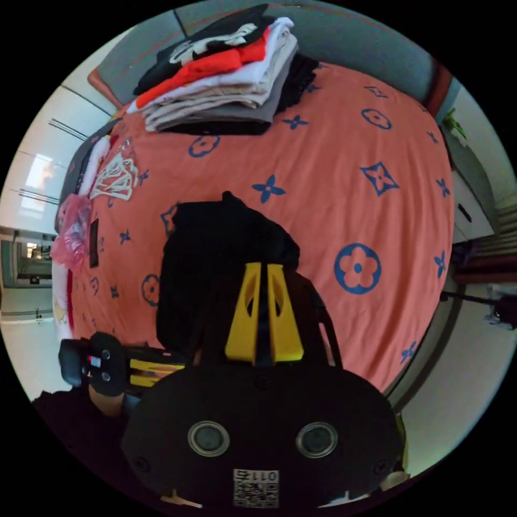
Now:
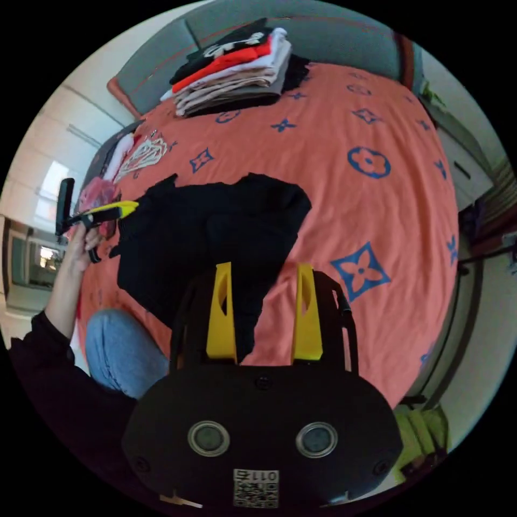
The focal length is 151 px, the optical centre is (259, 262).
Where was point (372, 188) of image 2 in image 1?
[347, 307]
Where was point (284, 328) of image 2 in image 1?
hidden
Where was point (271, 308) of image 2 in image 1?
hidden
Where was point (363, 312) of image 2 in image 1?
hidden
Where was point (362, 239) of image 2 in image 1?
hidden
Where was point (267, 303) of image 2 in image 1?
hidden
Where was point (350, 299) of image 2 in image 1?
hidden
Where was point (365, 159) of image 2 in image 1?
[355, 265]
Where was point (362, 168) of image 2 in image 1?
[347, 280]
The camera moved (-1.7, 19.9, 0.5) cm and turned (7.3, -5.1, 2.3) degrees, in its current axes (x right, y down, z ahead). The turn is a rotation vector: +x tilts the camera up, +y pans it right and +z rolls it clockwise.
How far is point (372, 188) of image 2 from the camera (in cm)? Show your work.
Same point in image 1: (347, 307)
Lens distortion: too large to triangulate
Depth ≈ 17.5 cm
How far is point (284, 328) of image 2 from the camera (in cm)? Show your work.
Same point in image 1: hidden, so can't triangulate
Depth ≈ 19.1 cm
